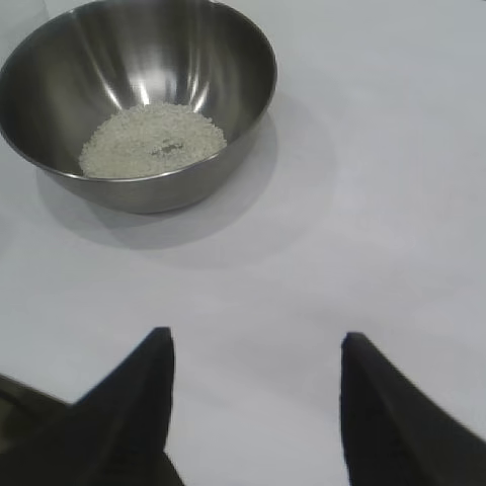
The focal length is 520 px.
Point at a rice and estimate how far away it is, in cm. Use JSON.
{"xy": [154, 139], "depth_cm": 33.9}
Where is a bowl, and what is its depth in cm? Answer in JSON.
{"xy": [109, 56], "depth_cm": 34.1}
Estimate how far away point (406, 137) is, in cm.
34.6
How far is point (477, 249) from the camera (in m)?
0.296
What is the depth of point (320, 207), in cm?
31.5
